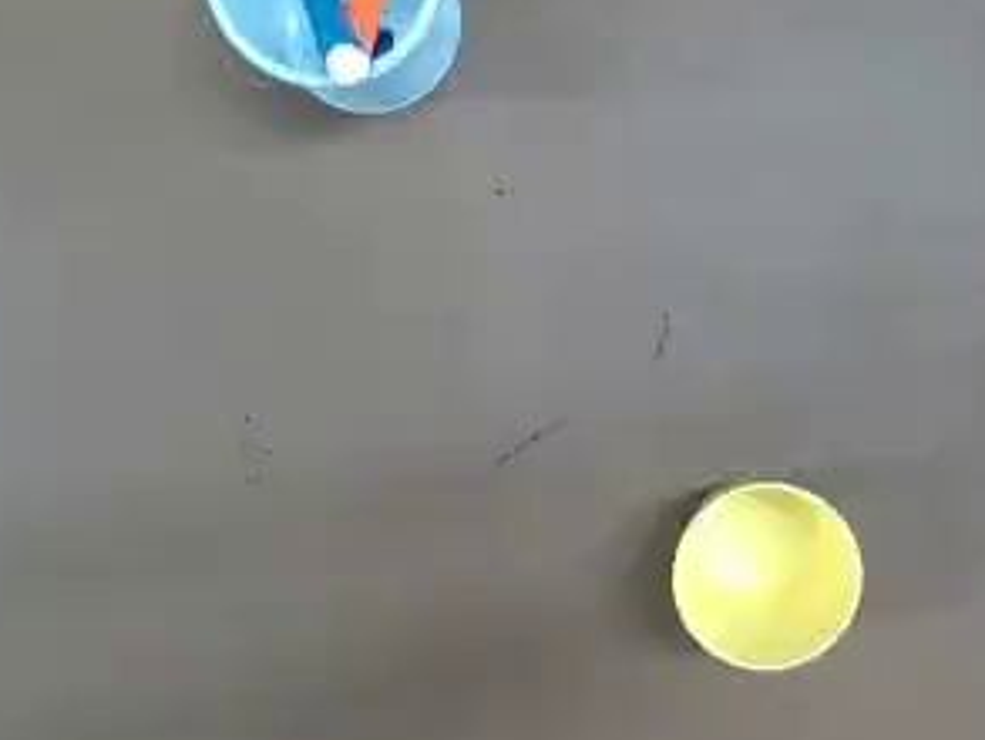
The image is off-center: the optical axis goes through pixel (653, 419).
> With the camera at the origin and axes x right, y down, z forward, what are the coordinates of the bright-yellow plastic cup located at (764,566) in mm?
(46, 61, 543)
